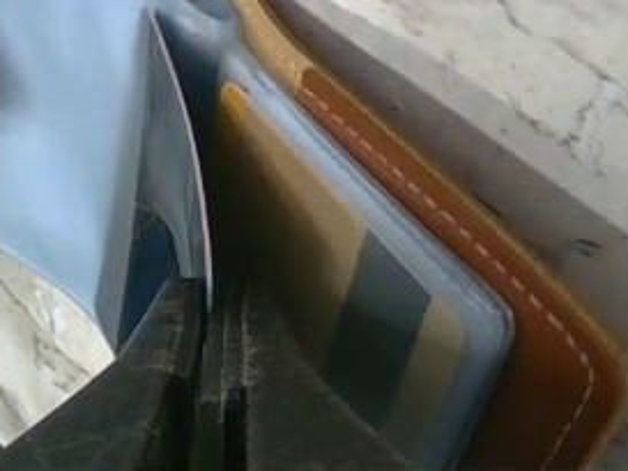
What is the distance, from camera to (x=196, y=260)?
0.15 meters

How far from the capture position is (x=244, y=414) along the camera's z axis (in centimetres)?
9.1

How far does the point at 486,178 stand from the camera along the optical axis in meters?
0.13

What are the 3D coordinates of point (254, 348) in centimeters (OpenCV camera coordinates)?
(-0.7, 1.2, 11.0)

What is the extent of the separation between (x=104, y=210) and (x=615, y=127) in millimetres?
107

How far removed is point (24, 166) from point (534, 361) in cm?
12.3

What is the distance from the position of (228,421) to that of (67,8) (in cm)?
10.4

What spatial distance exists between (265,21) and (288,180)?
0.02 m

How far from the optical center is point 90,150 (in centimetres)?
18.5

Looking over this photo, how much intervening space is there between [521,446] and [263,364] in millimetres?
46

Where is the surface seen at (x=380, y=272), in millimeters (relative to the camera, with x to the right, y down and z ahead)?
(9, 5, 136)

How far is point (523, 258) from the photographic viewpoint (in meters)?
0.12

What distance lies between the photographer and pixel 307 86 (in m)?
0.14

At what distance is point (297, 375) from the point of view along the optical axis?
0.10m

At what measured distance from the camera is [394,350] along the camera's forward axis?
13.9 cm

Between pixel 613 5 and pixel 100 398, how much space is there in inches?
2.66

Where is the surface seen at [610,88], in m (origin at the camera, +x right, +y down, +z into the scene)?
(0.033, -0.017, 0.112)

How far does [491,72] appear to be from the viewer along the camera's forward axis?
0.12 metres
